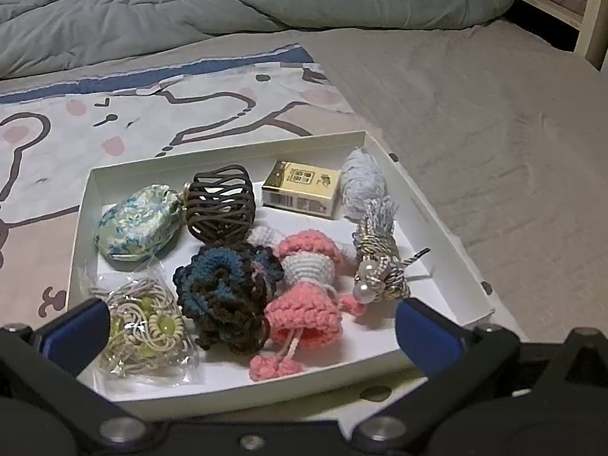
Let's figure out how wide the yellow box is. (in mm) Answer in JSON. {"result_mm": 74}
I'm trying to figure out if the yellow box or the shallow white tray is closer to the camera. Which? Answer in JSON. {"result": "shallow white tray"}
